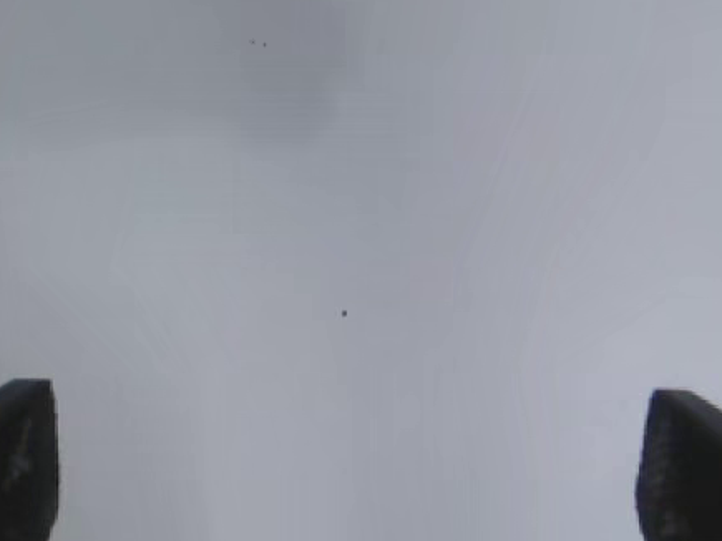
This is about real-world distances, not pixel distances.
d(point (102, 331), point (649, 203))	181 millimetres
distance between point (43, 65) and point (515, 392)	183 millimetres
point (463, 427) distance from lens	282 millimetres
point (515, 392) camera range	281 millimetres
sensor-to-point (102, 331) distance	280 millimetres
